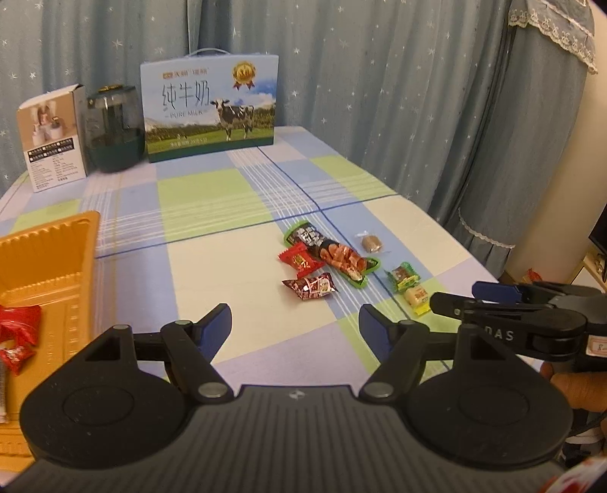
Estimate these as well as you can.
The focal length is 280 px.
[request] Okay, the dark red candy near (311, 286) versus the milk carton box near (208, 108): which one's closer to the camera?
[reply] The dark red candy
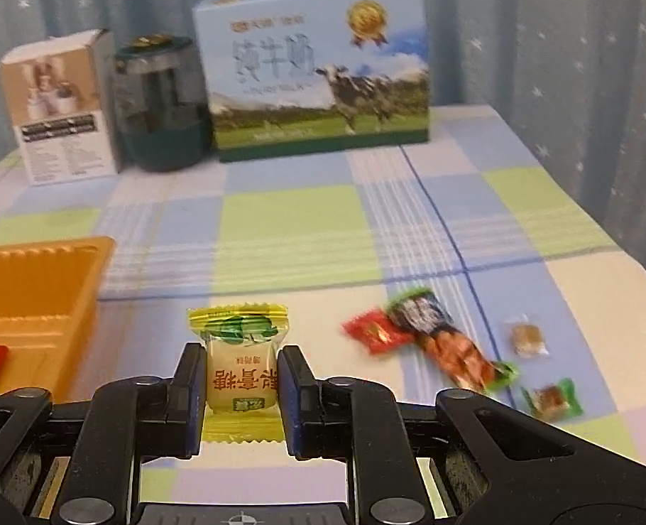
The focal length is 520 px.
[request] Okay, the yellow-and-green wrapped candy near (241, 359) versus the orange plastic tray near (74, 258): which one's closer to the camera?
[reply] The yellow-and-green wrapped candy
